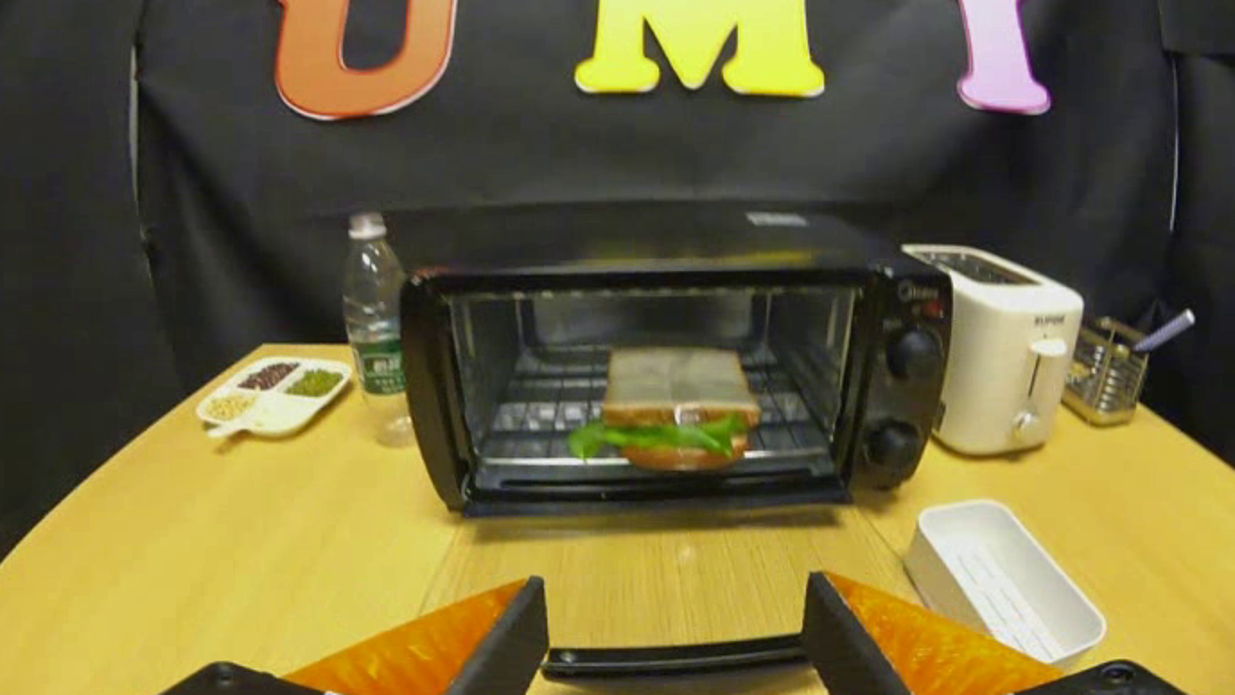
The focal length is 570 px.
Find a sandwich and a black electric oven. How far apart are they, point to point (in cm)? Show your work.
Sandwich: at (672, 422), depth: about 35.6 cm
Black electric oven: at (544, 288), depth: about 31.1 cm
Offset in the image plane: about 11.5 cm
Depth offset = 35.6 - 31.1 = 4.5 cm
Straight-line distance = sqrt(offset in the image plane^2 + depth offset^2) = sqrt(11.5^2 + 4.5^2) = 12.3 cm
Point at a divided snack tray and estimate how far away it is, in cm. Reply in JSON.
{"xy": [266, 378], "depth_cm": 53.8}
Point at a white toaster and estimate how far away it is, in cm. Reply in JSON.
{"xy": [1016, 315], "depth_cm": 39.3}
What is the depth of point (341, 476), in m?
0.405
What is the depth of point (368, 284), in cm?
42.6
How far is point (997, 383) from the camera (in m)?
0.414
